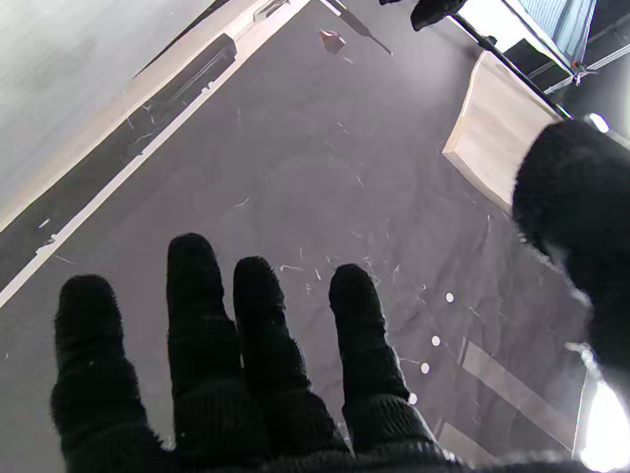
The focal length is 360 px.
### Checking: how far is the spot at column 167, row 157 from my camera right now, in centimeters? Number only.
54.2

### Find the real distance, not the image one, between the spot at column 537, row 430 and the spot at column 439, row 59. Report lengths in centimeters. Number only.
87.8

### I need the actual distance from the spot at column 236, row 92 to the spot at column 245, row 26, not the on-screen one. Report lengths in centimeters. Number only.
15.3

